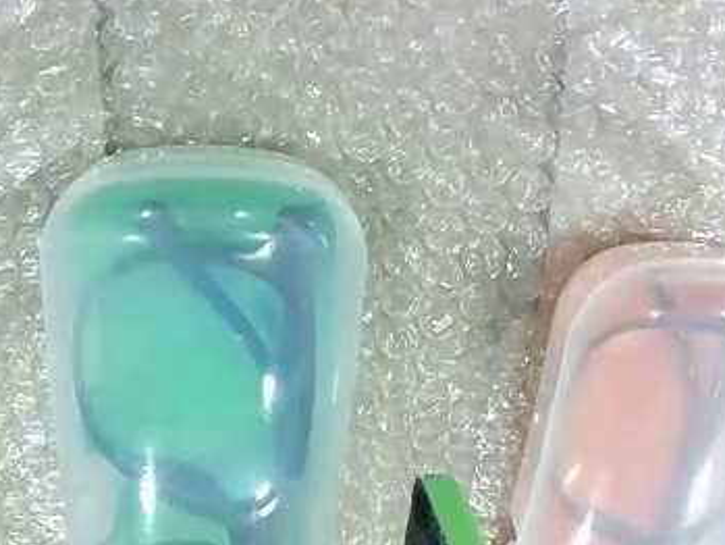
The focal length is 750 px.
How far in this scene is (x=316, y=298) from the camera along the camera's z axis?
0.14 m

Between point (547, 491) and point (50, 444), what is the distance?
0.12 m

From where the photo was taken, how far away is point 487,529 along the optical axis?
18.4cm

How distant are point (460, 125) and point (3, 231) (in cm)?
9.8

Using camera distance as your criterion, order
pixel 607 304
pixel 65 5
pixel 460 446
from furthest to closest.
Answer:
pixel 460 446 > pixel 607 304 > pixel 65 5

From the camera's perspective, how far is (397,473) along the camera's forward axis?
0.580ft

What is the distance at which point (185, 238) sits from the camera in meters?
0.13

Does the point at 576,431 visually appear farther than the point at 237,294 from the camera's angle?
Yes

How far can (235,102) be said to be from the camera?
14.2 centimetres

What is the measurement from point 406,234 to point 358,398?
3.9 cm

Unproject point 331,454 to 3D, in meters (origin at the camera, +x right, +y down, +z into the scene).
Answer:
(-0.006, 0.039, 0.158)

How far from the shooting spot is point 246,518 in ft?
0.49

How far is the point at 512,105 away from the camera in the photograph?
0.15 m

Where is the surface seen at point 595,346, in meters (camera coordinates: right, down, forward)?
(0.050, 0.015, 0.154)

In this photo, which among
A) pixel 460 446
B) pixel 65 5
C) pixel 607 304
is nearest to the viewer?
pixel 65 5

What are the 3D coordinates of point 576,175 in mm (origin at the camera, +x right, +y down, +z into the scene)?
(46, -20, 155)

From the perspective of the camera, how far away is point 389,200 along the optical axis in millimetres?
154

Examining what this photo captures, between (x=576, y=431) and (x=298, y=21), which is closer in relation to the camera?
(x=298, y=21)

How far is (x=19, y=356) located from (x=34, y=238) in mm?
29

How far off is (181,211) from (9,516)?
105 mm

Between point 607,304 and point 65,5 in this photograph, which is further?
point 607,304

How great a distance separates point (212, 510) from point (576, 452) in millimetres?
81

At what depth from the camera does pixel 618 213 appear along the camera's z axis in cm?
15.7
